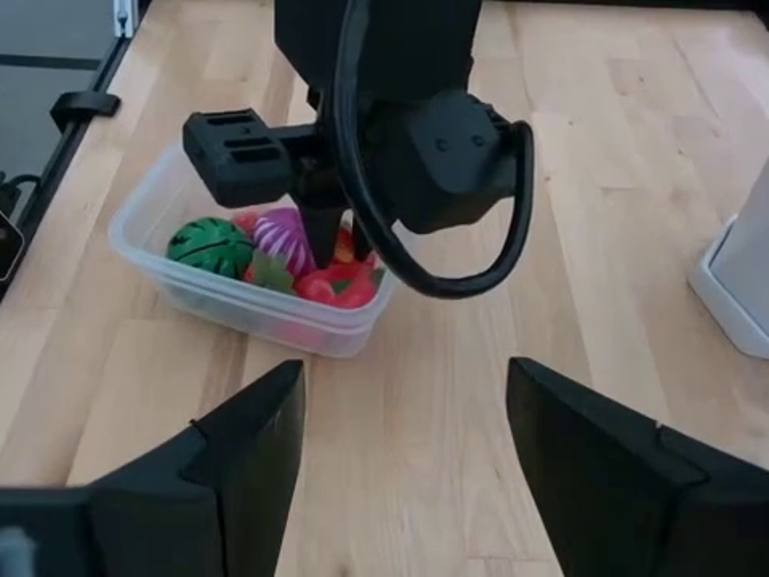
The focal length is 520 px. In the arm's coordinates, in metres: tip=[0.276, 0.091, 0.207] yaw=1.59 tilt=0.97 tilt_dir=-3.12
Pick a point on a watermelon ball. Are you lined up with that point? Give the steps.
Watermelon ball: pixel (212, 246)
Going straight down, the gripper lands at: (379, 545)
Offset right in the picture ≈ -0.101 m
Offset up in the picture ≈ 0.161 m
Picture right, in the arm's axes = (cos(yaw), sin(yaw)) = (cos(1.59), sin(1.59)) = (-0.019, 1.000)
Picture up, in the arm's axes = (-sin(yaw), cos(yaw)) = (-1.000, -0.019)
Move = offset right × picture right + offset up × picture up = -0.101 × (-0.019, 1.000) + 0.161 × (-1.000, -0.019) = (-0.159, -0.104) m
Goal = tip + move = (0.276, 0.091) + (-0.159, -0.104) = (0.117, -0.013) m
Length of the move = √((-0.159)² + (-0.104)²) = 0.190 m
Lined up (within 0.02 m)? 0.190 ≥ 0.02, so no
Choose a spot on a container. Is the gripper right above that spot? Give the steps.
Container: pixel (308, 326)
Going straight down, the gripper lands at: (379, 545)
Offset right in the picture ≈ -0.039 m
Offset up in the picture ≈ 0.107 m
Picture right, in the arm's axes = (cos(yaw), sin(yaw)) = (cos(1.59), sin(1.59)) = (-0.019, 1.000)
Picture up, in the arm's axes = (-sin(yaw), cos(yaw)) = (-1.000, -0.019)
Move = offset right × picture right + offset up × picture up = -0.039 × (-0.019, 1.000) + 0.107 × (-1.000, -0.019) = (-0.106, -0.041) m
Goal = tip + move = (0.276, 0.091) + (-0.106, -0.041) = (0.170, 0.050) m
Length of the move = √((-0.106)² + (-0.041)²) = 0.114 m
Lined up (within 0.02 m)? 0.114 ≥ 0.02, so no
